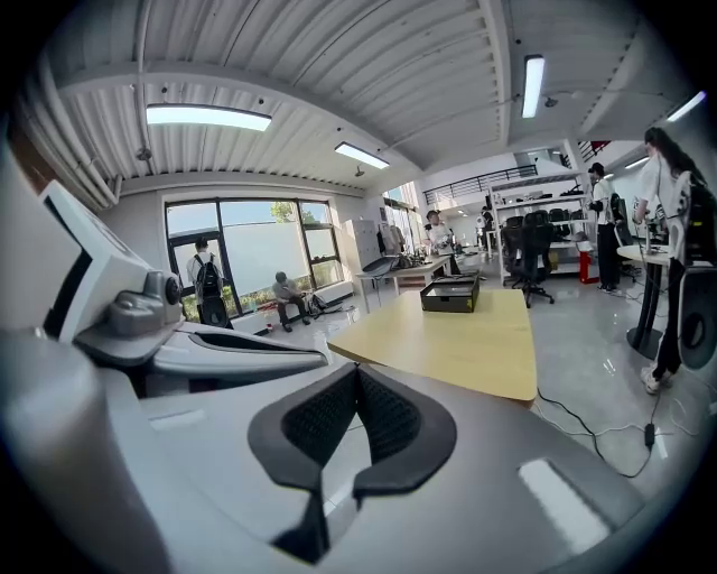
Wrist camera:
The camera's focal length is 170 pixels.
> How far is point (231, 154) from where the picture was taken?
The distance between the lens and point (231, 154) is 1145 cm.
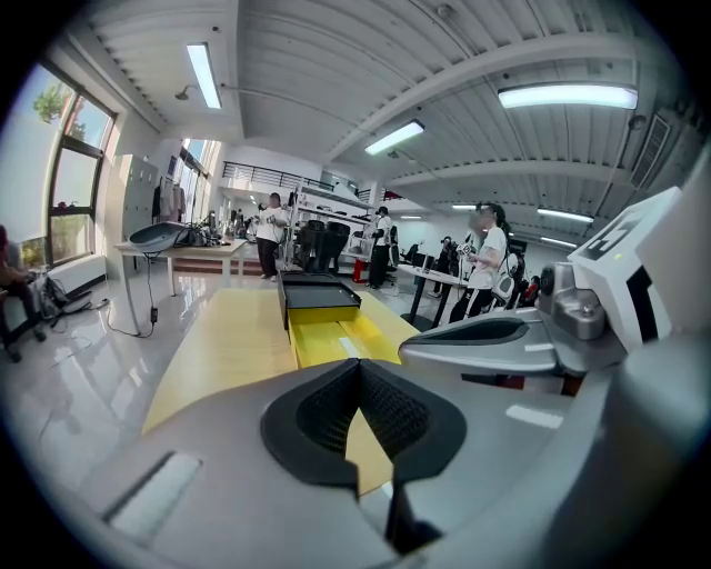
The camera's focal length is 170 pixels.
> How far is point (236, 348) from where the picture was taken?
The distance between the lens and point (236, 348) is 211 cm.
